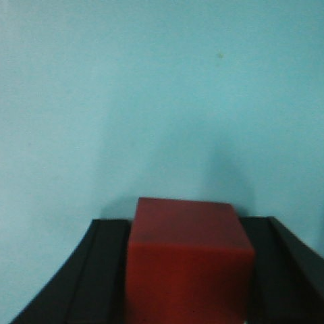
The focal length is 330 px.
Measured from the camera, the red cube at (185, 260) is 9.2 centimeters away.
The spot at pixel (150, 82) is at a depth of 12.3 centimeters.
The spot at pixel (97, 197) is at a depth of 13.2 centimeters.
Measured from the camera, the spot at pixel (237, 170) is 13.0 centimeters away.
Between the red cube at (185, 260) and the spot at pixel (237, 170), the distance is 5.1 centimeters.
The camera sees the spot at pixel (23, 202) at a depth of 13.2 centimeters.
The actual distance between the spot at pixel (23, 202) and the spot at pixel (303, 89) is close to 11.6 centimeters.
